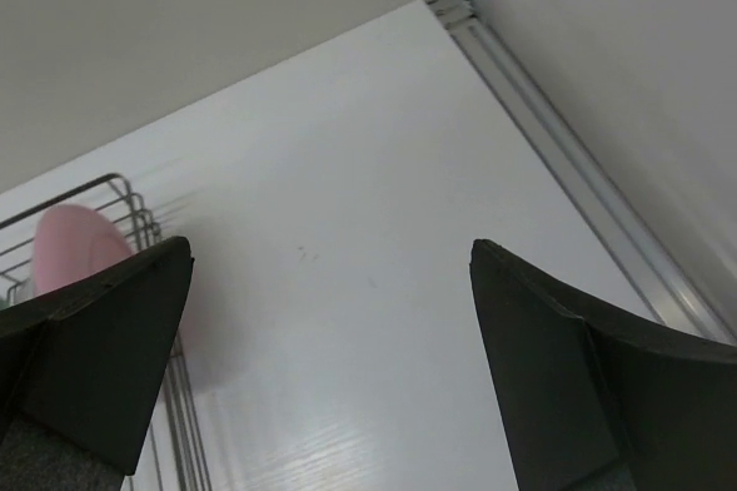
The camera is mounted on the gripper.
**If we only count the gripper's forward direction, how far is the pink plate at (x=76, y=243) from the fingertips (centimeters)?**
15.4 centimeters

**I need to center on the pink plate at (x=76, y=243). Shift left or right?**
left

